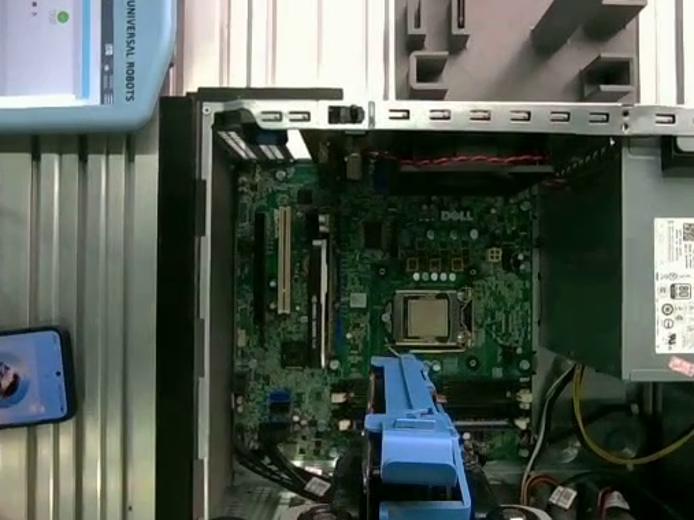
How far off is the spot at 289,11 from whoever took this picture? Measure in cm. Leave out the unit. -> 46.8
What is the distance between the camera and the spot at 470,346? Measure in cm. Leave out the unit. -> 43.8
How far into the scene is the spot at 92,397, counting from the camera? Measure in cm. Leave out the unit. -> 46.5
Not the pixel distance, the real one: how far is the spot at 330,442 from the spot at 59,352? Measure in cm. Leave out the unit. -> 23.4
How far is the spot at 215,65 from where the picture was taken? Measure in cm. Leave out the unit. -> 46.8
